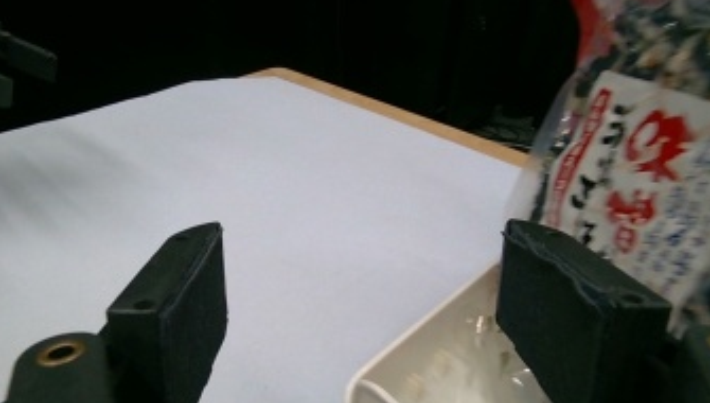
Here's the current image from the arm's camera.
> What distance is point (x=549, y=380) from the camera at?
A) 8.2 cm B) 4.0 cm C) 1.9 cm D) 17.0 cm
A)
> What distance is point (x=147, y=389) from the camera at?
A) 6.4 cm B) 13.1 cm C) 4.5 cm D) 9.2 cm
A)
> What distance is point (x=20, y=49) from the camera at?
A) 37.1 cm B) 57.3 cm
A)
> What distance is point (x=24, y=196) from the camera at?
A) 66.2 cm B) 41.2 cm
B)
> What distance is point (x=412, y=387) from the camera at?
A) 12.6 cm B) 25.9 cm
B)
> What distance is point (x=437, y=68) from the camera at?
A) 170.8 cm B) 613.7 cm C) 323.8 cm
A)
